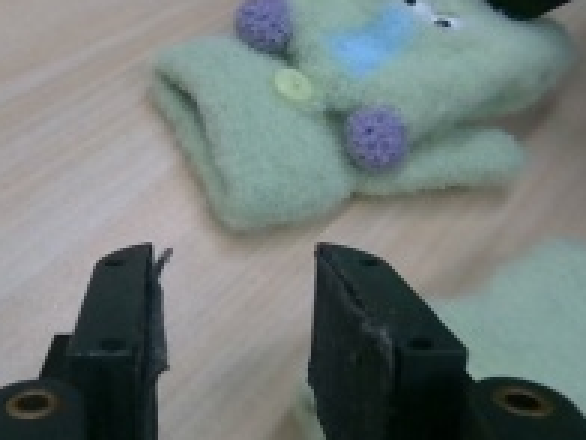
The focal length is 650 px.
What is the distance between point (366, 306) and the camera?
85 millimetres

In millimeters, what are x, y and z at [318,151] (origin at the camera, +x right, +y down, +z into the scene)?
(6, -17, 166)

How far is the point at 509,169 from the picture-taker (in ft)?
0.640

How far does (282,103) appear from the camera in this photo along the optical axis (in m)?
0.168

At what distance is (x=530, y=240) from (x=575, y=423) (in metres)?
0.131

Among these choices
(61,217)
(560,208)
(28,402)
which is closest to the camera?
(28,402)

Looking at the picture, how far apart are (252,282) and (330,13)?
0.077 m

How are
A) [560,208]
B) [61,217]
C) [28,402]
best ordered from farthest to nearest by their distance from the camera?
[560,208] → [61,217] → [28,402]

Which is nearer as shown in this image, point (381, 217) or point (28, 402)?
point (28, 402)

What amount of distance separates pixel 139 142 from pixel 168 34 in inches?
1.67

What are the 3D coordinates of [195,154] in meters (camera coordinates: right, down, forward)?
(-0.026, -0.017, 0.171)

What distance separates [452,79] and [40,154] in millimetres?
108

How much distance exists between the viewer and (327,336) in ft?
0.323

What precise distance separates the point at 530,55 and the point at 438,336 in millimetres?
134

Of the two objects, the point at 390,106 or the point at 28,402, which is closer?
the point at 28,402

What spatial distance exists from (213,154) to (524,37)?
9.2cm

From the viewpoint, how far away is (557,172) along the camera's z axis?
21.3 centimetres

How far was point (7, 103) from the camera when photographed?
0.163m

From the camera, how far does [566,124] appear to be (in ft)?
0.740

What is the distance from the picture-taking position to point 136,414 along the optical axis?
71 mm

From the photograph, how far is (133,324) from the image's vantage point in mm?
76

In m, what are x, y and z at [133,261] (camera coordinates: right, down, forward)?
(-0.024, 0.006, 0.094)

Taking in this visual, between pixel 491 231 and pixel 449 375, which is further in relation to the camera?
pixel 491 231
